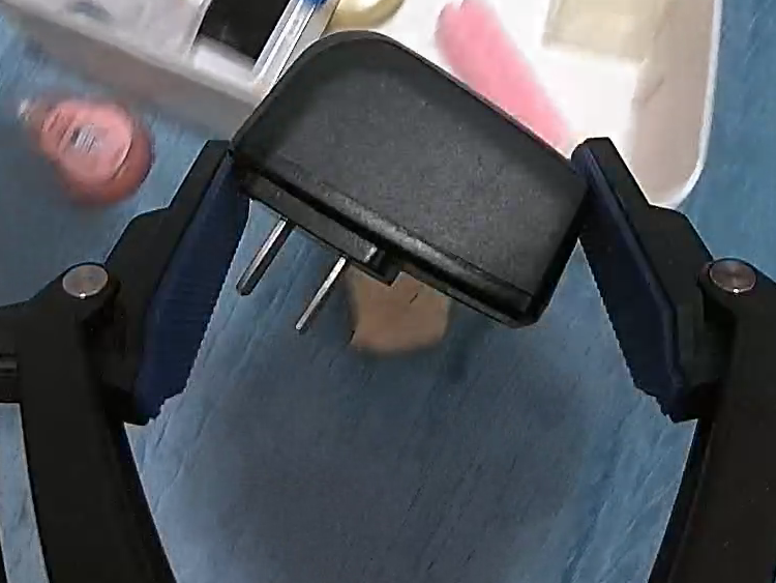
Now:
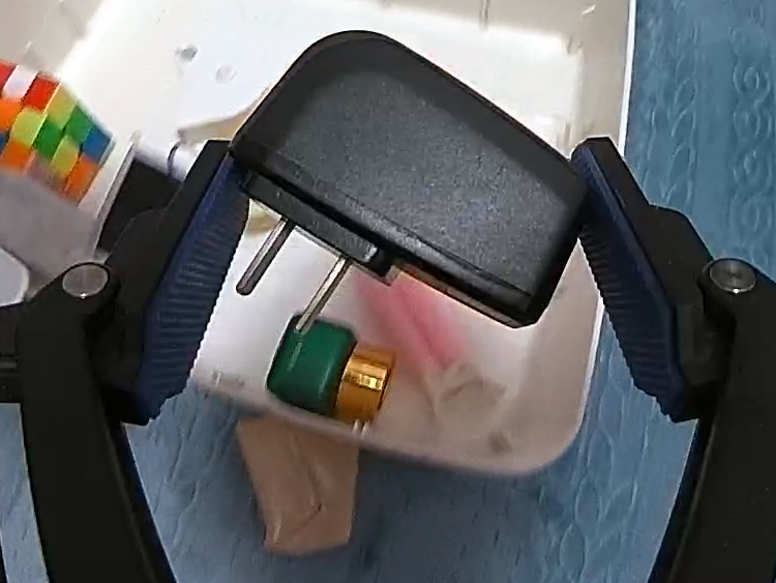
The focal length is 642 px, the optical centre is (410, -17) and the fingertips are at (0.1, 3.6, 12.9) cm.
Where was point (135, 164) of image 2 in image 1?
out of view
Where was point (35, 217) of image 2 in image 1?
[137, 3]
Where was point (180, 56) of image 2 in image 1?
out of view
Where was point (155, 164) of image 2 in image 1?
out of view
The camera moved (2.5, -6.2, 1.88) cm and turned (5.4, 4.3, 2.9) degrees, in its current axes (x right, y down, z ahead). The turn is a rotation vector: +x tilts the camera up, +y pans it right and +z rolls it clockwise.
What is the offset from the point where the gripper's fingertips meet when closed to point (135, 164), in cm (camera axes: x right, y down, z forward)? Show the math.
In image 1: out of view, so can't triangulate
Estimated depth ≈ 26.3 cm
Right of the camera ≈ -12.5 cm
Down from the camera ≈ 8.2 cm
From the fingertips = (right, down, depth) - fingertips = (-12.5, 8.2, 26.3) - (0.1, 3.6, 12.9) = (-12.6, 4.6, 13.4) cm
Between the fingers? no
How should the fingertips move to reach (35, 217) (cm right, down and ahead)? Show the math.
In image 1: (137, 3)
Lens distortion: too large to triangulate
Estimated depth ≈ 21.1 cm
Right of the camera ≈ -15.0 cm
Down from the camera ≈ 9.4 cm
From the fingertips = (right, down, depth) - fingertips = (-15.0, 9.4, 21.1) - (0.1, 3.6, 12.9) = (-15.1, 5.8, 8.2) cm
Between the fingers? no
